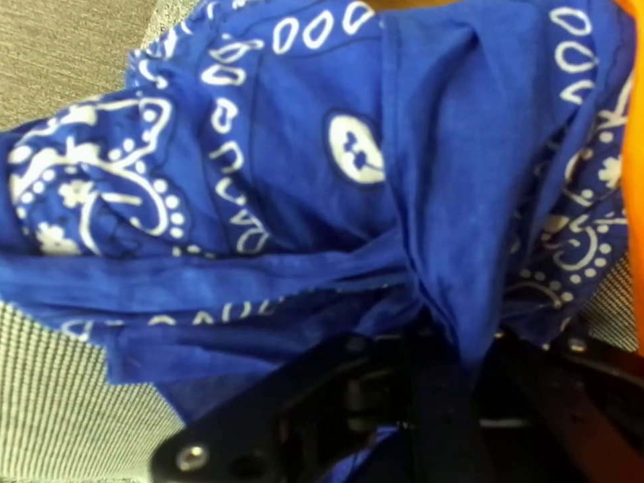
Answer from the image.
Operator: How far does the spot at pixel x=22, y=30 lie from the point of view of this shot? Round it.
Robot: 107 centimetres
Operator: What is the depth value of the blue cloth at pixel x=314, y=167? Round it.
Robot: 11 centimetres
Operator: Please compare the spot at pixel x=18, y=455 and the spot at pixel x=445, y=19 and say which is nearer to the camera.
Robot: the spot at pixel x=445, y=19
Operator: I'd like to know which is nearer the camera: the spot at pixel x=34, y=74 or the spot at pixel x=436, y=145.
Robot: the spot at pixel x=436, y=145
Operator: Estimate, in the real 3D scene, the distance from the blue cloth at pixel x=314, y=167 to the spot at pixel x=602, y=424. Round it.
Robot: 7 centimetres
